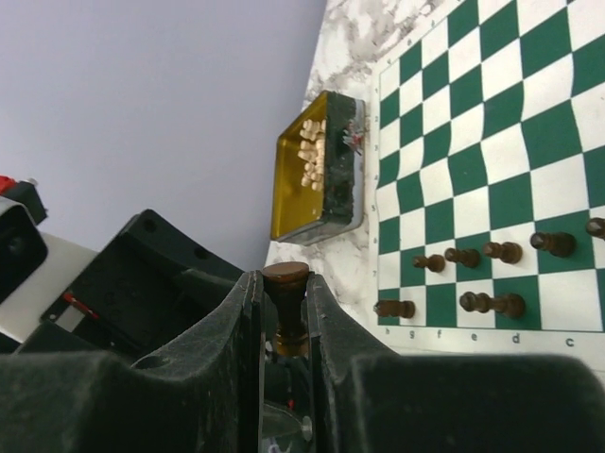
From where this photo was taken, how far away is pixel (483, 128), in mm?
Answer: I'd estimate 335mm.
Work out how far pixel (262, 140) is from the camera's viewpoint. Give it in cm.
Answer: That's 77.5cm.
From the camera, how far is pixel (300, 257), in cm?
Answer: Roughly 64.5cm.
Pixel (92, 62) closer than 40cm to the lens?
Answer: No.
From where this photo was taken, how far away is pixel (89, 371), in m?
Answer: Maybe 0.033m.
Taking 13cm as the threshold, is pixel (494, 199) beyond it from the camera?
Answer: Yes.
